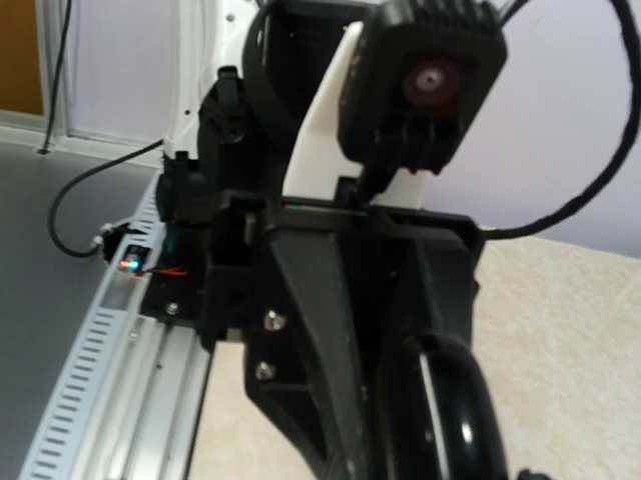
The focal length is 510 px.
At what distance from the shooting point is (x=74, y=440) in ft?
1.265

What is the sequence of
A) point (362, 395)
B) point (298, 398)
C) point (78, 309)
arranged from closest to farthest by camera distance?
point (362, 395), point (298, 398), point (78, 309)

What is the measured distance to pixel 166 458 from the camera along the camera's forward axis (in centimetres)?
39.6

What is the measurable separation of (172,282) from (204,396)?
0.445 feet

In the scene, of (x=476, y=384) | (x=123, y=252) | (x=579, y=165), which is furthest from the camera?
(x=579, y=165)

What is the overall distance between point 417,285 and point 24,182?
621 mm

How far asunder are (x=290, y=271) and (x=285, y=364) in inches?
1.47

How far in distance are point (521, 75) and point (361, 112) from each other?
0.604m

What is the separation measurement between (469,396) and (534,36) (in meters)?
0.636

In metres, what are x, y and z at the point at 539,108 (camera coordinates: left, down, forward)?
(-0.314, -0.185, 0.670)

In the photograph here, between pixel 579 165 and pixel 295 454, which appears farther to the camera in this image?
pixel 579 165

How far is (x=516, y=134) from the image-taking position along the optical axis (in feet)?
2.294

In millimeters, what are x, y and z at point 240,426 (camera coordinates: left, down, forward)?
(66, 165, 434)

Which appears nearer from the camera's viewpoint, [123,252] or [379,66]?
[379,66]

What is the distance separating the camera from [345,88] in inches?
5.64

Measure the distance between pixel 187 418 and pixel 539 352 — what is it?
40.8 centimetres

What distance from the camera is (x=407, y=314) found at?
15.2cm

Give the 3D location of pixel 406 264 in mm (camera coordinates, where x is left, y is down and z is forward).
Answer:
(-29, 8, 160)

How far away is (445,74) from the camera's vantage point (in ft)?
0.401

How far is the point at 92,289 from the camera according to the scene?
0.510 meters

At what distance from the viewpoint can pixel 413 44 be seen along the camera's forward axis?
0.115 metres

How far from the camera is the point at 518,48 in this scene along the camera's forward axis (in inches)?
24.21
